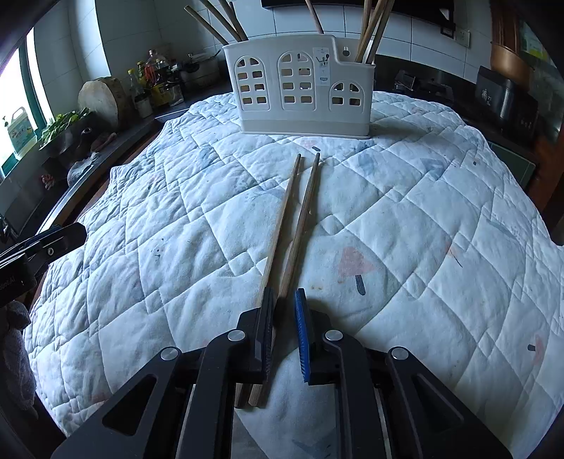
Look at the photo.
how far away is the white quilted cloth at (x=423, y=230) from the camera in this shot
Approx. 157 mm.

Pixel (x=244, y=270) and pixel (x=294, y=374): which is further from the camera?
Pixel (x=244, y=270).

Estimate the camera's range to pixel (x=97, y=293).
Approx. 149 mm.

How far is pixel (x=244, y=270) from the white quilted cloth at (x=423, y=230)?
Approx. 151 mm.

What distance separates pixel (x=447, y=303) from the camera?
Approx. 116 mm.

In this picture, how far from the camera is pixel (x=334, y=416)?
Approx. 85 mm.

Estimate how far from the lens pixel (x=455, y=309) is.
Approx. 111 mm.

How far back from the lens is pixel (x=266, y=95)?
Approx. 242 mm.

